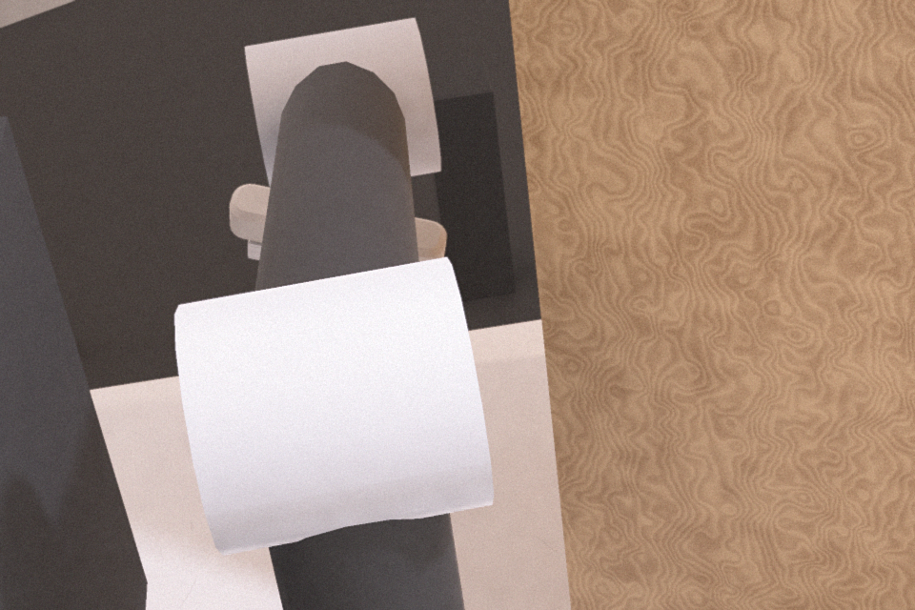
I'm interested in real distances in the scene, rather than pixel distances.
The spot at column 450, row 222 and the spot at column 308, row 585 sit about ninety-two inches from each other.
From the viewpoint of this photo, the spot at column 360, row 540 is twenty-seven inches away.
The spot at column 300, row 546 and the spot at column 406, row 254 sit about seven inches from each other.
Looking through the camera, the spot at column 308, row 585 is about twenty-eight inches away.
Measured in 3D, the distance from the spot at column 376, row 544 to the spot at column 494, row 344 is thirty inches.
Looking at the spot at column 406, row 254 and the spot at column 450, row 222, what sits nearer the lens is the spot at column 406, row 254.
